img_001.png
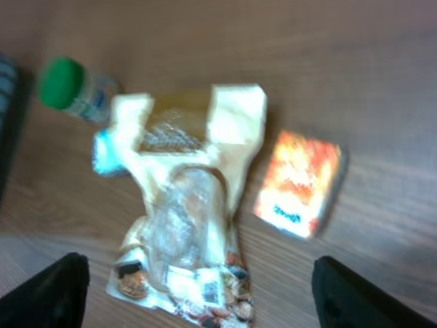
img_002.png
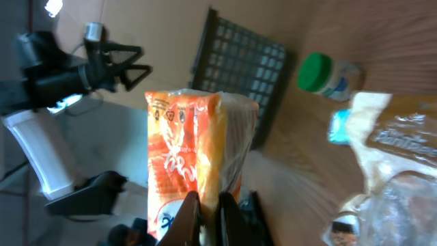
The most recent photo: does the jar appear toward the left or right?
right

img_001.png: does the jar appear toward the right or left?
left

